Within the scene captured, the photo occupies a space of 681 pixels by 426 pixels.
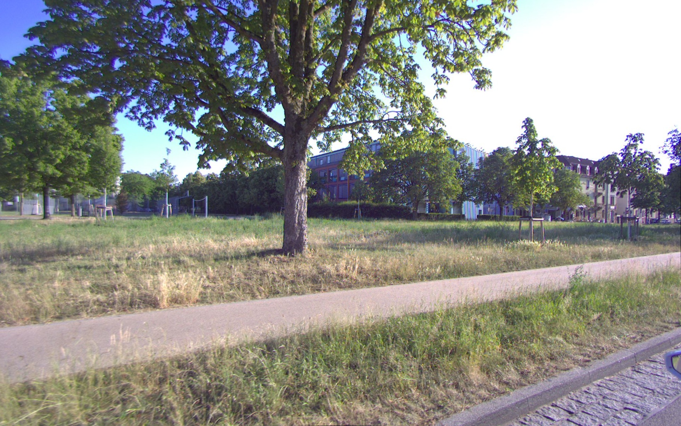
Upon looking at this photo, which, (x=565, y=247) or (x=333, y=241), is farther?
(x=565, y=247)

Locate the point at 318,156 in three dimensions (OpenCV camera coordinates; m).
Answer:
(-5.34, -12.29, 75.46)

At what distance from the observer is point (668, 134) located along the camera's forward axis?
30875 millimetres

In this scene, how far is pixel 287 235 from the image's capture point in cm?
787

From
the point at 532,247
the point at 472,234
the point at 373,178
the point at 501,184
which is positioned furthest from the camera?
the point at 501,184

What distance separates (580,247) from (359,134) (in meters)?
8.31

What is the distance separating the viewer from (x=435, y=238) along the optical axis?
40.3 ft

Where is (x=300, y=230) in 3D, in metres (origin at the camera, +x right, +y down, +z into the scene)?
(-0.97, 0.33, 8.01)

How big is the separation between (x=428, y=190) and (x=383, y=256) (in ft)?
112

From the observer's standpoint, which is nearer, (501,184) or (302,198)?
(302,198)

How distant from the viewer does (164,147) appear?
2879 cm

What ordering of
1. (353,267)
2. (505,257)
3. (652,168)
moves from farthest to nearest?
(652,168) > (505,257) > (353,267)

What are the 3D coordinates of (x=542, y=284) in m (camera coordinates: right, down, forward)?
(3.35, 1.11, 5.87)

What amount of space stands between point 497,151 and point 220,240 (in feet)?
155

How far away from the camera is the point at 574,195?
6041cm

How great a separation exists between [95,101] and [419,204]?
46.9 metres

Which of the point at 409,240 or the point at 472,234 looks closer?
the point at 409,240

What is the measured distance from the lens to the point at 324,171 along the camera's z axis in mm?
60685

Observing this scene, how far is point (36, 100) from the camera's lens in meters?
22.0

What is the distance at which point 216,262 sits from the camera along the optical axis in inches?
249

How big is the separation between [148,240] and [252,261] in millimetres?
4608

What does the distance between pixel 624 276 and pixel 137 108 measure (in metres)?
11.6

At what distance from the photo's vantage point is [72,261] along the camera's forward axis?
237 inches
